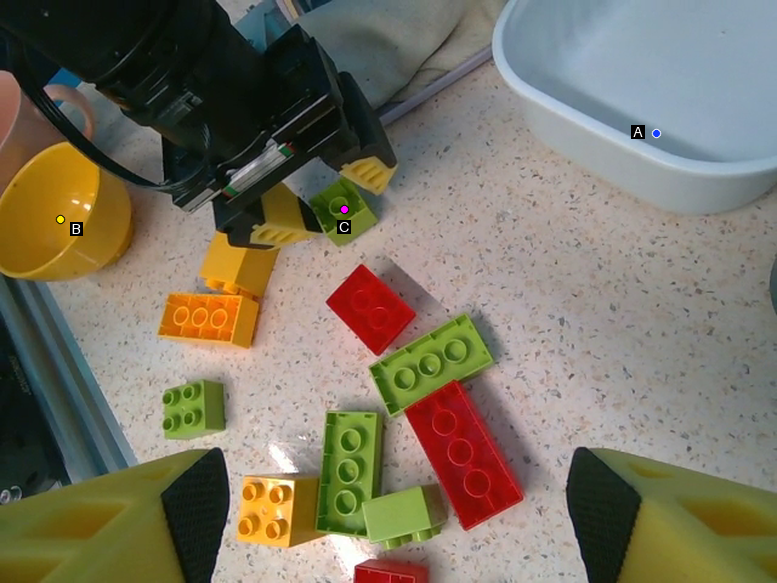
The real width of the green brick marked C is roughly 3.3 cm.
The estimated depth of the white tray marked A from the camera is 26.4 cm.
